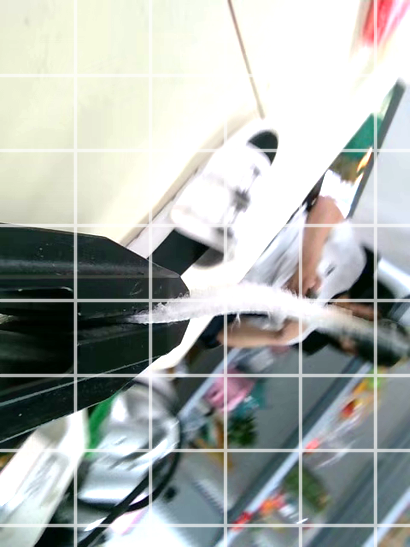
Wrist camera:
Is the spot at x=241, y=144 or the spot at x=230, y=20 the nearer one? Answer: The spot at x=230, y=20
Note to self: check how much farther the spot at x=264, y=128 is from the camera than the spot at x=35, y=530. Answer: Around 204 mm
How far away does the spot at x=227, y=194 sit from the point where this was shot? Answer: Around 312 mm
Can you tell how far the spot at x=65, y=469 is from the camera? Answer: Around 143 mm
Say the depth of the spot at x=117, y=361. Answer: Around 64 mm
